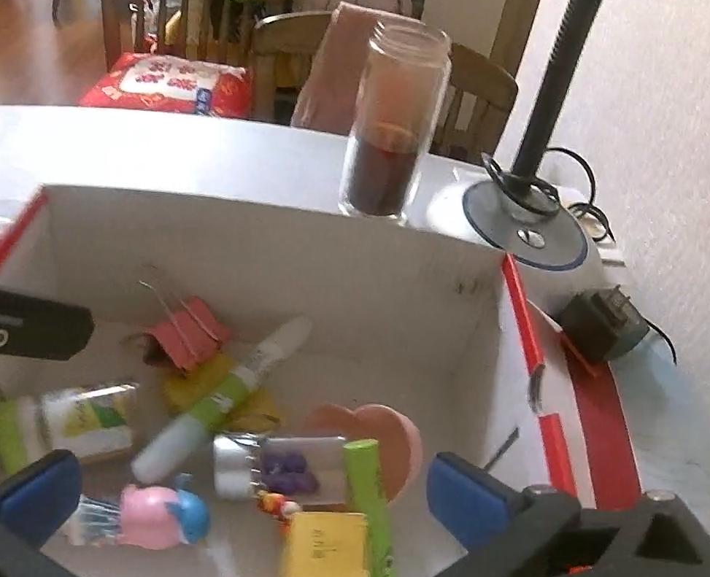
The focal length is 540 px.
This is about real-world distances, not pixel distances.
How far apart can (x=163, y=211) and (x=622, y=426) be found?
0.356 metres

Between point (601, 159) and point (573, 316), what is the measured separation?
0.388 m

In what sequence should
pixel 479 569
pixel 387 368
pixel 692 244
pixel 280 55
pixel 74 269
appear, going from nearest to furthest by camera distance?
pixel 479 569, pixel 74 269, pixel 387 368, pixel 692 244, pixel 280 55

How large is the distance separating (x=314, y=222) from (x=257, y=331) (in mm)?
87

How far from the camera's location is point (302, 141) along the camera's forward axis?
0.555 meters

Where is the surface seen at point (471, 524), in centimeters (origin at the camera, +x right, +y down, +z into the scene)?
(2.6, 4.8, 10.4)

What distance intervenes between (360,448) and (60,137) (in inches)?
17.93

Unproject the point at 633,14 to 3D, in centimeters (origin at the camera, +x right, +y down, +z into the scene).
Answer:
(39.2, -36.9, 60.0)

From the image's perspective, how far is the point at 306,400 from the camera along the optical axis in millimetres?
327

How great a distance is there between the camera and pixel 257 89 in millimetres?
881

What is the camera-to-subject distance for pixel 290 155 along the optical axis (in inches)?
20.99

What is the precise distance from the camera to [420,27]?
37.0 centimetres

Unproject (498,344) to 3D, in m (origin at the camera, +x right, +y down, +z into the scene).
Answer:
(0.080, 0.030, 0.294)

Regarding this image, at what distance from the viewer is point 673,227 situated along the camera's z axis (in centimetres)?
52.9

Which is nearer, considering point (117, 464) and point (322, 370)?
point (117, 464)

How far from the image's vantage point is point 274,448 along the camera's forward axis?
0.844ft

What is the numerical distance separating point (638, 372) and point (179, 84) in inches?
37.85

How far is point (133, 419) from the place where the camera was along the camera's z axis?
0.252m

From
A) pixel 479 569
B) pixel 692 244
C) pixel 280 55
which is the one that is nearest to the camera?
pixel 479 569

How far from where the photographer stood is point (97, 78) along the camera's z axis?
83.54 inches

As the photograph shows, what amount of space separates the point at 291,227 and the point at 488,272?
0.386 feet

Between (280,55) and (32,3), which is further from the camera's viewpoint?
(32,3)

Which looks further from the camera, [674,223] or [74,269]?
[674,223]
